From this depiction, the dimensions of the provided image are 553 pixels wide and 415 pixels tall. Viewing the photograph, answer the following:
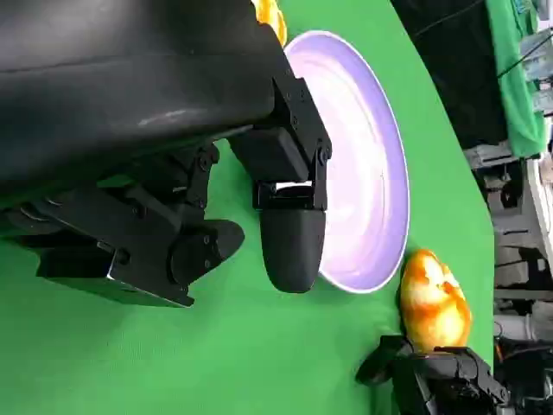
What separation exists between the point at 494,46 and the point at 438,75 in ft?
0.41

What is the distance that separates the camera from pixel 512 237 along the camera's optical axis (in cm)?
328.6

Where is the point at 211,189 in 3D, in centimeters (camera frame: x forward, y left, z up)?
(18.3, 3.8, 1.0)

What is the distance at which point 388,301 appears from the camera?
1.039 ft

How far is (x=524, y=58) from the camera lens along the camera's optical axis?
74.8 centimetres

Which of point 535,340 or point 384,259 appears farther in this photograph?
point 535,340

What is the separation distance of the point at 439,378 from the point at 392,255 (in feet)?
0.33

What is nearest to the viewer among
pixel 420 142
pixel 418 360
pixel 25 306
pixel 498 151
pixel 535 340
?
pixel 25 306

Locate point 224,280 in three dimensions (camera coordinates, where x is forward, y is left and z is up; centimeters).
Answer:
(18.2, 3.0, -3.8)

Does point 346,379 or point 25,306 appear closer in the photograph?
point 25,306

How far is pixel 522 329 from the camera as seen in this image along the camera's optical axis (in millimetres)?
2194

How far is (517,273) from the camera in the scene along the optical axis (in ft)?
10.49

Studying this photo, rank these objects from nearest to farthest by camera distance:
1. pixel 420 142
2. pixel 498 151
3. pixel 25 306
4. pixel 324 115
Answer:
1. pixel 25 306
2. pixel 324 115
3. pixel 420 142
4. pixel 498 151

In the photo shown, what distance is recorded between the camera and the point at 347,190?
283 mm

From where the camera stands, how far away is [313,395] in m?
0.22

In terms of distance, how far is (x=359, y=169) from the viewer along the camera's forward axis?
300 millimetres

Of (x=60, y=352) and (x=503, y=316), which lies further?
(x=503, y=316)

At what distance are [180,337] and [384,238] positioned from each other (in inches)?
8.15

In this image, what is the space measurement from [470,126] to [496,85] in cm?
12.5

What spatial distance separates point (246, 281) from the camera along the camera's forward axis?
0.19 meters

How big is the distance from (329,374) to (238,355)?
0.09 metres

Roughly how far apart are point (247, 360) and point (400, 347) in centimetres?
14.7

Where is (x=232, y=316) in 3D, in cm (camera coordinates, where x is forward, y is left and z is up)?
(18.3, 2.6, -5.8)
